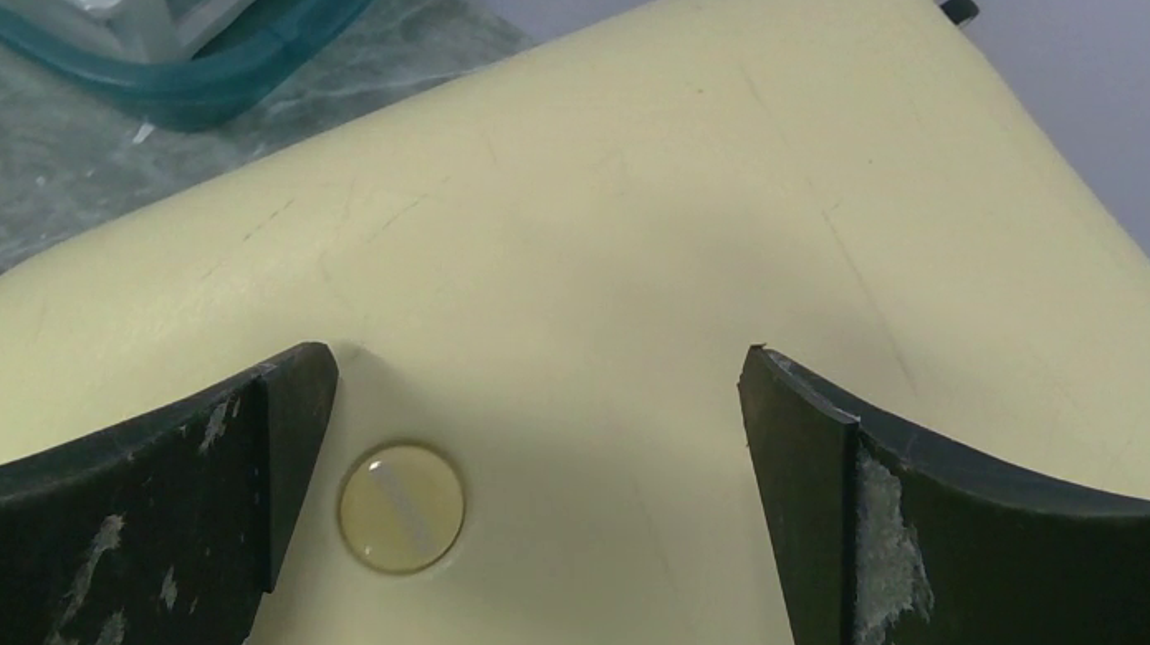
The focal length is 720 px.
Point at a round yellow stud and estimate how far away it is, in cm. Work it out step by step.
Position in the image: (401, 505)
Opposite edges: (401, 444), (401, 574)
Apparent span = 574 - 444 = 130 px
Actual span ≈ 2.6 cm
Distance from the camera = focal length · actual span / apparent span = 720 · 2.6 / 130 = 14.4 cm
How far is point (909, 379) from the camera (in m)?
0.20
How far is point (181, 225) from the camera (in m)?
0.16
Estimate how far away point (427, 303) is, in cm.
16.6
